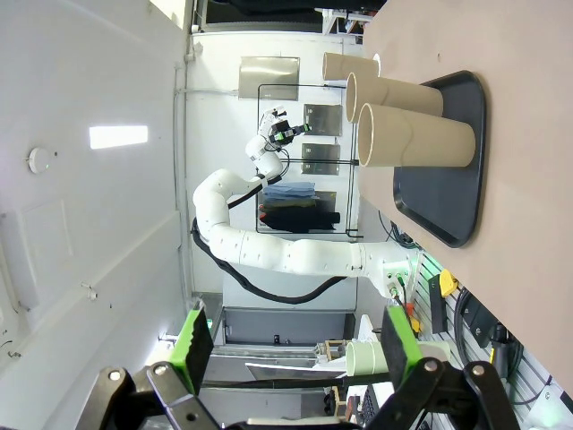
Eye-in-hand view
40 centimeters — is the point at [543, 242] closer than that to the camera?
Yes.
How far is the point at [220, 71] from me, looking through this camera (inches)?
177.0 inches.
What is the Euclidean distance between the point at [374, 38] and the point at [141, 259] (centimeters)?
319.3 centimeters.
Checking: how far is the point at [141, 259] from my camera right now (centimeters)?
325.6 centimeters.
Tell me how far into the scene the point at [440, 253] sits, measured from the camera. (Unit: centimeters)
50.5 centimeters.
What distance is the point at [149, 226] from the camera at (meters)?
3.600 meters.
